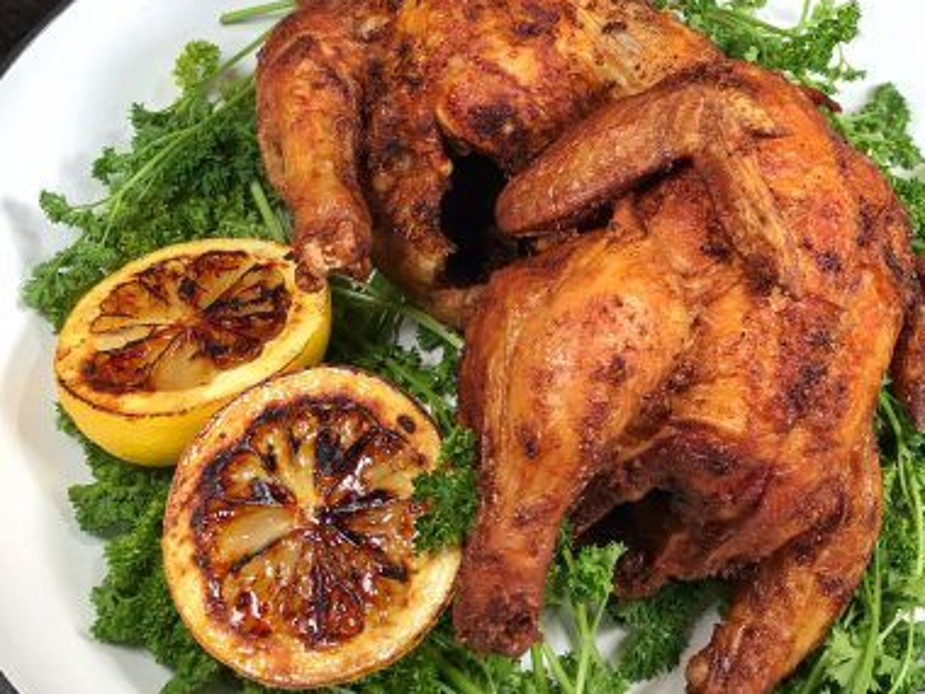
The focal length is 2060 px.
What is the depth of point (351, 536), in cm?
50.0
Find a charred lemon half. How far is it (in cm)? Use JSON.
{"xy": [307, 529], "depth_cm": 50.0}
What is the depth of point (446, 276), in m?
0.550
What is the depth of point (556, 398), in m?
0.480
